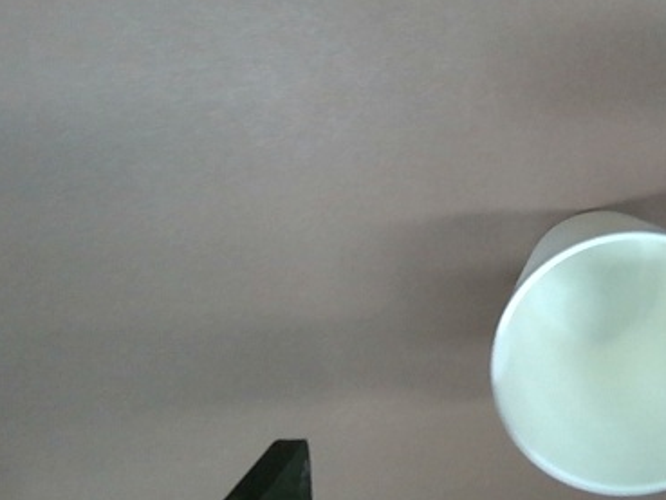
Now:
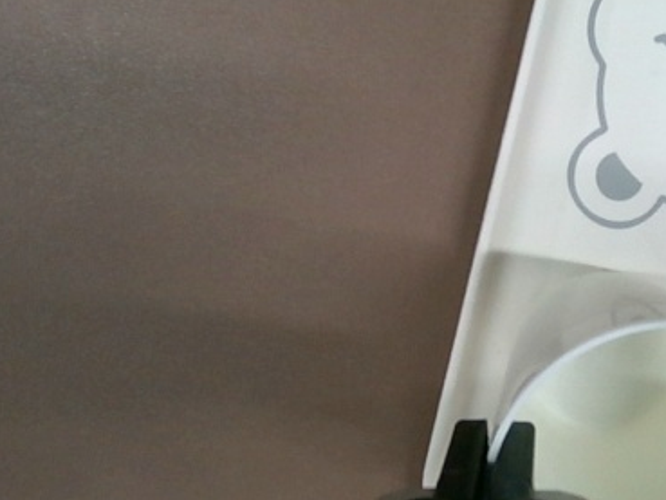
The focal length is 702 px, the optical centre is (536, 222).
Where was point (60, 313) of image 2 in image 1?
out of view
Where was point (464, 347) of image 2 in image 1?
out of view
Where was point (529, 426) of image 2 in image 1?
on the gripper
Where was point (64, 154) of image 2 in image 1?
out of view
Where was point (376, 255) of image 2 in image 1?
out of view
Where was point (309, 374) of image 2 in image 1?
out of view
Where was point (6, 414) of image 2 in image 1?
out of view
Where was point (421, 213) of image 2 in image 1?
out of view
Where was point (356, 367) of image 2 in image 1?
out of view
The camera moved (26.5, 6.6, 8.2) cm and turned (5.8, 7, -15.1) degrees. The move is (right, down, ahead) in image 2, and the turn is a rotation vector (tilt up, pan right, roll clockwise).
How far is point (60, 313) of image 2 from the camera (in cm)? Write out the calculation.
In image 1: out of view, so can't triangulate
Depth ≈ 20.6 cm
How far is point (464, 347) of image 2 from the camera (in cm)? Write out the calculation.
In image 1: out of view, so can't triangulate
Depth ≈ 21.4 cm
